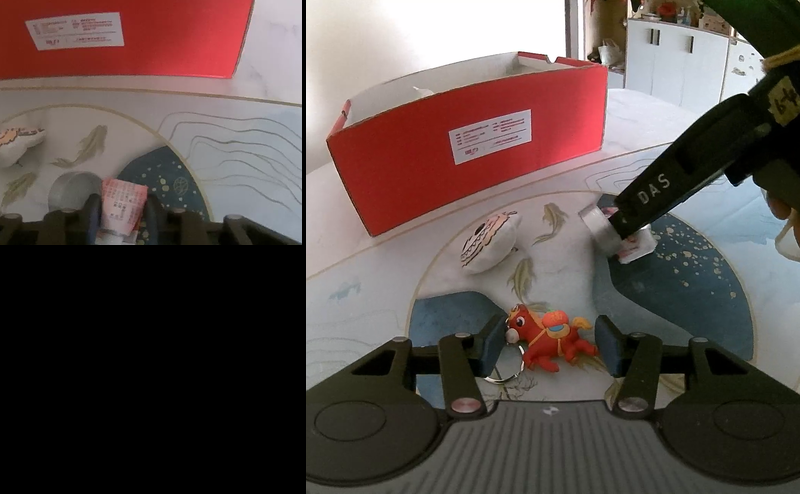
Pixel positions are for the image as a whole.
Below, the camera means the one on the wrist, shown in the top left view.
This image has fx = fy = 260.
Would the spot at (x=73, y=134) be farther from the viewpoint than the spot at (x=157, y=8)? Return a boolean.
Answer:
true
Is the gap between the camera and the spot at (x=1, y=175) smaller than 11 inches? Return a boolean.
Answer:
true
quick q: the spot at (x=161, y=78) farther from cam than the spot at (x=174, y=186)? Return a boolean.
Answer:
true
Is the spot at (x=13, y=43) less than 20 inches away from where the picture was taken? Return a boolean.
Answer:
true
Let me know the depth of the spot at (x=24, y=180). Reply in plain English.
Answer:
The scene depth at the spot at (x=24, y=180) is 7.1 inches.
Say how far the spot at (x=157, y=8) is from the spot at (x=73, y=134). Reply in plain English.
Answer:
Going straight from the spot at (x=157, y=8) to the spot at (x=73, y=134) covers 4.7 inches.
